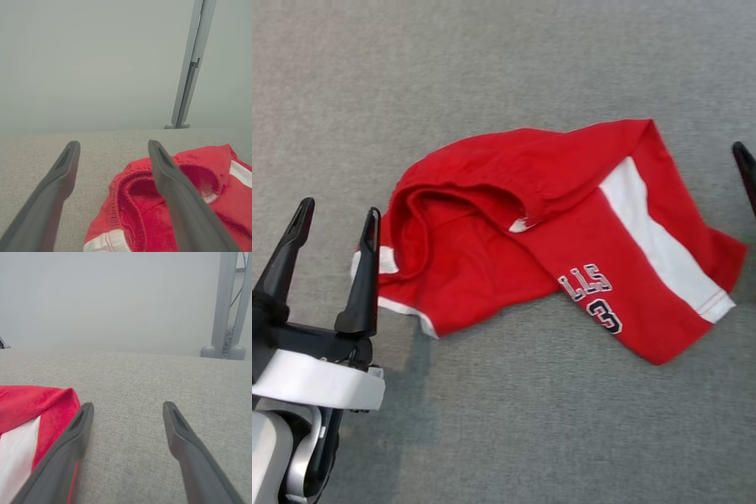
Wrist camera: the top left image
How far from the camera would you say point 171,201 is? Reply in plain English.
Its depth is about 2.9 inches.
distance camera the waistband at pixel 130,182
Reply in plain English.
About 7.3 inches.
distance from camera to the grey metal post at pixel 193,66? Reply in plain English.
That's 26.6 inches.
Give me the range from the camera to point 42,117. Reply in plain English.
25.5 inches or so.
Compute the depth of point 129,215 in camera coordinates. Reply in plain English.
Roughly 7.0 inches from the viewpoint.
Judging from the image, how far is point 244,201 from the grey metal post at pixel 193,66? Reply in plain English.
Straight line: 22.9 inches.
